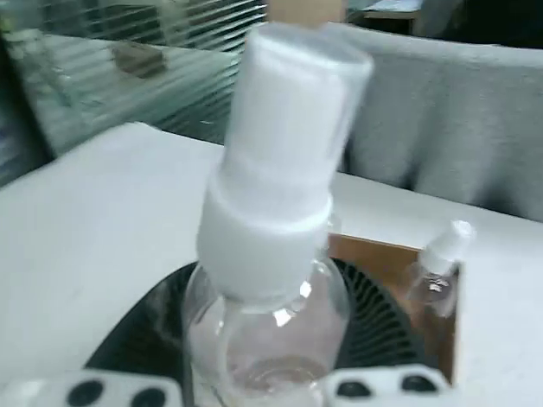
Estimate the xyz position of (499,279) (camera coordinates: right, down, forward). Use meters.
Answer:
(0.238, 0.080, 0.405)

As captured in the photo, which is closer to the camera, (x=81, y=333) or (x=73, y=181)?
(x=81, y=333)

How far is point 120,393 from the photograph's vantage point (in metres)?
0.073

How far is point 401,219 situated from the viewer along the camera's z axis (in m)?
0.486

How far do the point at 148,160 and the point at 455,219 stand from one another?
0.471m

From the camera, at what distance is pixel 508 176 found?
45.3 centimetres

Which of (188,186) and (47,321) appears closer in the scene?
(47,321)

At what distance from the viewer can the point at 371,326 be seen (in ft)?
0.297

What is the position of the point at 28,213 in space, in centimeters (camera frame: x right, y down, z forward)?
(-34.1, 1.3, 55.8)

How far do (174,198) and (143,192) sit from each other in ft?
0.174

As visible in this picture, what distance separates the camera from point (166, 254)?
1.569 feet

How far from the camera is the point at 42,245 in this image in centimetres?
50.2

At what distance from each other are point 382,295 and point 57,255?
48.5 cm

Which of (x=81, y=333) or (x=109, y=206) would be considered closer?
(x=81, y=333)

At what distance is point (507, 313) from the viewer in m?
0.373

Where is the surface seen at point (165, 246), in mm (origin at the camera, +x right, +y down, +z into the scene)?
(-132, 54, 489)

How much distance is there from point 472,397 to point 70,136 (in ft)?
2.403

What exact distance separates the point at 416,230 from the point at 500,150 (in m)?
0.129

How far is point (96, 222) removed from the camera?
532mm

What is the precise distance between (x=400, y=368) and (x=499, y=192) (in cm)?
46.8

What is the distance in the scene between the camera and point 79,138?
748 millimetres
